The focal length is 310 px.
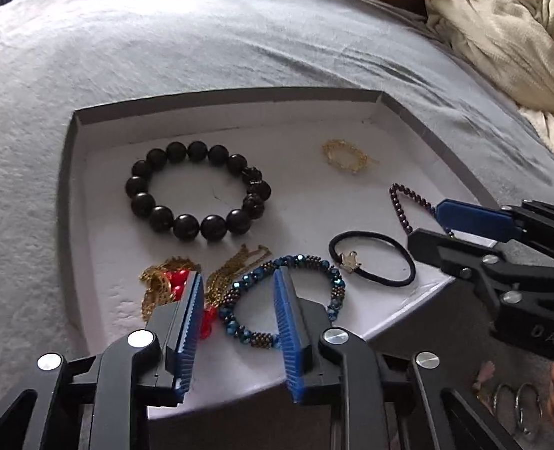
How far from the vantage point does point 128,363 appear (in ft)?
0.21

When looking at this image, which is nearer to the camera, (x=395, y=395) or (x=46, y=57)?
(x=395, y=395)

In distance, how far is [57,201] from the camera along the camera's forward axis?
4.63 inches

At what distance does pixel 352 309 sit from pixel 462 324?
0.09 metres

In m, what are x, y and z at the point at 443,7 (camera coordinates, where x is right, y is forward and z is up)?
(0.652, 0.808, 0.773)

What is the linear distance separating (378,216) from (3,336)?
246mm

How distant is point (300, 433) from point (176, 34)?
46.9 cm

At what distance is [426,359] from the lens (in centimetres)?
7.1

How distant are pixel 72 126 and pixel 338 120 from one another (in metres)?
0.23

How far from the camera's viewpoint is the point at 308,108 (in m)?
0.26

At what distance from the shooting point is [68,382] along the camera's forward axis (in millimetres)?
58

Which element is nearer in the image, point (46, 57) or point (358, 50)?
point (46, 57)

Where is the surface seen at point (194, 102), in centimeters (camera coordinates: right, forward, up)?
(-5.9, 20.7, 8.9)

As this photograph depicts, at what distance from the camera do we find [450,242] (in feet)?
0.45

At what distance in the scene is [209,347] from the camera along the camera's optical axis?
0.13 metres

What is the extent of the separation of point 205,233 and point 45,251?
0.09 meters

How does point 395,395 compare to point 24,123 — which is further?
point 24,123

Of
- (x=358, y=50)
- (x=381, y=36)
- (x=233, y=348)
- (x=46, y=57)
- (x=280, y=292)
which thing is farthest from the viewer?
(x=381, y=36)

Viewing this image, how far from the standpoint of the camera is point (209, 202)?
18.7cm

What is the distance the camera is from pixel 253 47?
1.246 ft

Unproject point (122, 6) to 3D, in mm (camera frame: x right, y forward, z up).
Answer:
(-289, 433, 424)

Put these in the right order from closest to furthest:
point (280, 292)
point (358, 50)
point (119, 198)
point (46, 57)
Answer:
point (280, 292) < point (119, 198) < point (46, 57) < point (358, 50)

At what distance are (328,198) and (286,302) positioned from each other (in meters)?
0.13
